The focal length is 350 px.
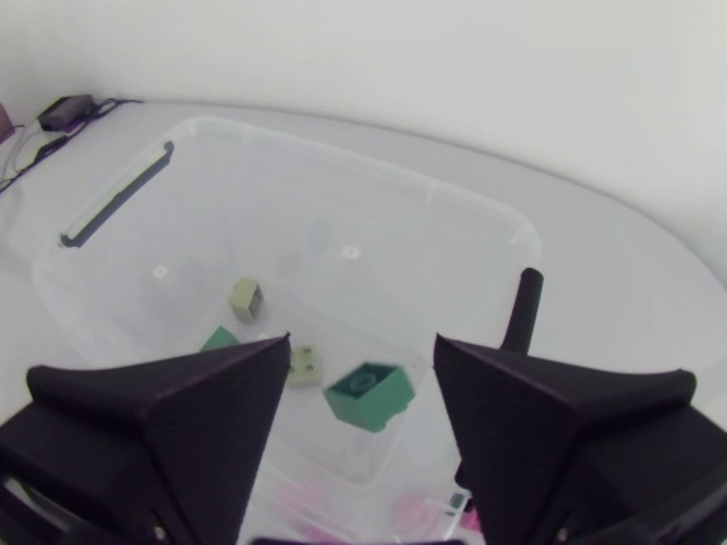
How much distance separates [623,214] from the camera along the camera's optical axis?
445 mm

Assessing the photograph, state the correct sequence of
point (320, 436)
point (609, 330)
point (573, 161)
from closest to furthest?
point (320, 436) → point (609, 330) → point (573, 161)

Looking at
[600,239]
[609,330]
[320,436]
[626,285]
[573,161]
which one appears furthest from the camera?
[573,161]

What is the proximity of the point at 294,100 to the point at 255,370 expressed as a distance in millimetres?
581

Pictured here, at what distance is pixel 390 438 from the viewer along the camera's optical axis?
27.2cm

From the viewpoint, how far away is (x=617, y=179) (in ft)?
1.463

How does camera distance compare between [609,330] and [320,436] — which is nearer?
[320,436]

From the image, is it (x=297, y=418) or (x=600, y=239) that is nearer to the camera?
(x=297, y=418)

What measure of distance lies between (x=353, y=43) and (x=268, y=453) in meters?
0.535

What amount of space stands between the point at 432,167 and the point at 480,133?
0.108 meters

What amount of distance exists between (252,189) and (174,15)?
20.72 inches

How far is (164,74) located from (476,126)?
65.9 cm

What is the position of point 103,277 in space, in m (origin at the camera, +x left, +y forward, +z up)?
(0.338, 0.357, -0.012)

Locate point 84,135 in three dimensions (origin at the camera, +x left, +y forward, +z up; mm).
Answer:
(691, 588, 325)

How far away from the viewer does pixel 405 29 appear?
395mm

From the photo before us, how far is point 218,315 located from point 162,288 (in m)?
0.088

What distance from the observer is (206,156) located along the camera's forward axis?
0.867 ft

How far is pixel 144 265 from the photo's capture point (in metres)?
0.369

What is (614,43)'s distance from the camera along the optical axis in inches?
11.29

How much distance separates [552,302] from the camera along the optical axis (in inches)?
13.81

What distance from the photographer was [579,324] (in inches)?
13.11

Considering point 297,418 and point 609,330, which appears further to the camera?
point 609,330

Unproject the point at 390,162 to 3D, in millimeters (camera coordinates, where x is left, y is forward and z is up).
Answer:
(-39, 484, 160)
